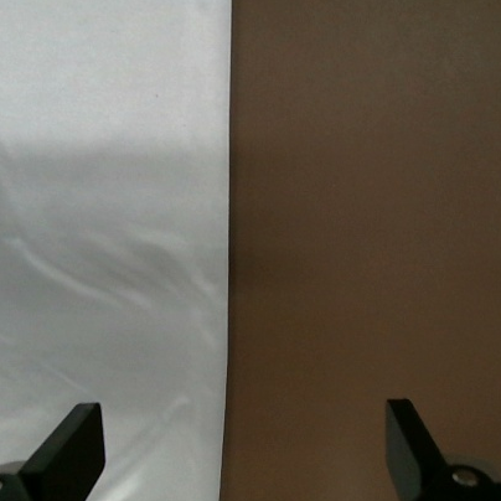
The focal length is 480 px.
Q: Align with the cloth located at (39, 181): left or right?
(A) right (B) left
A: (B) left
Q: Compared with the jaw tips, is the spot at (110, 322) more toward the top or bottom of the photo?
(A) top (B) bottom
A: (A) top
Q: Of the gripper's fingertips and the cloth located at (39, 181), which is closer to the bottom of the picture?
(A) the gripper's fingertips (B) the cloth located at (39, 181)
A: (A) the gripper's fingertips
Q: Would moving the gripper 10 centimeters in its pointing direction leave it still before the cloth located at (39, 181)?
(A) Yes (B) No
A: (A) Yes
